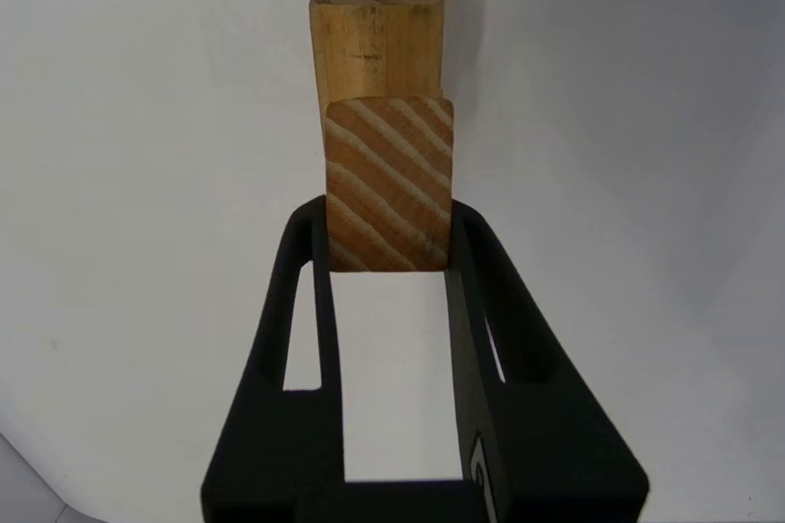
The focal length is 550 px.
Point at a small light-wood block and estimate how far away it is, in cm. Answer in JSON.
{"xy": [377, 2], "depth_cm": 12.0}
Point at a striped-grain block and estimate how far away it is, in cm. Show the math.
Location: (385, 133)
Endpoints: (388, 97), (388, 270)
Span in pixels = 270 − 97 = 173 px
Real span ≈ 3.4 cm
Depth = focal length × real span ÷ span in pixels = 550 × 3.4 ÷ 173 = 10.8 cm
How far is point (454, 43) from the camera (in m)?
0.163
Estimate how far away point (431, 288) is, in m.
0.235
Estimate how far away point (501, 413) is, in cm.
7.4
